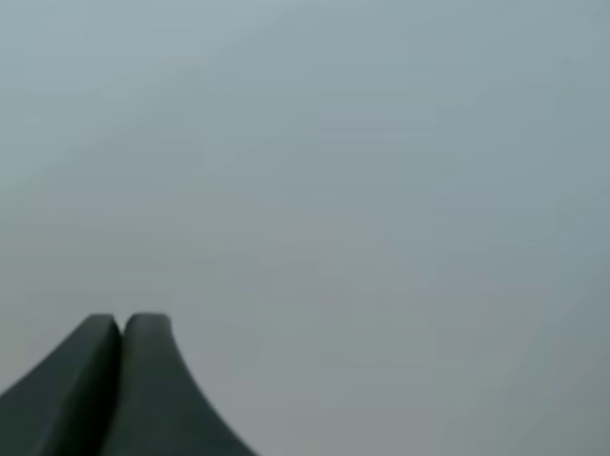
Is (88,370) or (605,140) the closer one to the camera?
(88,370)

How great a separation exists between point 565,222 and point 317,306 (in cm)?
16.8

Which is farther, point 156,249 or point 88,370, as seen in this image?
point 156,249

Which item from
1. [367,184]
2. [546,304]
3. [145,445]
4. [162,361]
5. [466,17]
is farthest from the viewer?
[546,304]

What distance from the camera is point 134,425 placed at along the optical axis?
7.7cm

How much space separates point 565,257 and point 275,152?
199 millimetres

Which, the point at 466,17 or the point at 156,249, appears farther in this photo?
the point at 156,249

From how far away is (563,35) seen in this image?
44.8 cm

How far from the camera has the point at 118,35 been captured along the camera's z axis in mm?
431

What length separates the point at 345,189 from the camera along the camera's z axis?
470mm

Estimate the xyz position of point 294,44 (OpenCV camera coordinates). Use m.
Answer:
(-0.007, -0.114, 0.439)

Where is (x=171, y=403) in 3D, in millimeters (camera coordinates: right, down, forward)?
(-16, 20, 83)

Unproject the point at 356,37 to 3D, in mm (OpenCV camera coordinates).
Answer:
(31, -118, 440)

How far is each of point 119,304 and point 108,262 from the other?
1.22 inches

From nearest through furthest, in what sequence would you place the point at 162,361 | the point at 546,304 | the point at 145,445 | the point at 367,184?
the point at 145,445 → the point at 162,361 → the point at 367,184 → the point at 546,304

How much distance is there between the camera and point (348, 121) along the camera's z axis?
456mm

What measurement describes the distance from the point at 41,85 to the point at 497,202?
304mm

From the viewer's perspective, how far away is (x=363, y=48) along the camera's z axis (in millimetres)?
442

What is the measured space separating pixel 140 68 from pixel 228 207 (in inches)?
4.23

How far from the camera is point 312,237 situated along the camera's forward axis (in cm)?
47.9

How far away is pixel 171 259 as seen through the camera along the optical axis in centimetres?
47.9

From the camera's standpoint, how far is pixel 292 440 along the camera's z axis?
0.52m

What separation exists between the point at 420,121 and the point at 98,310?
0.25 metres
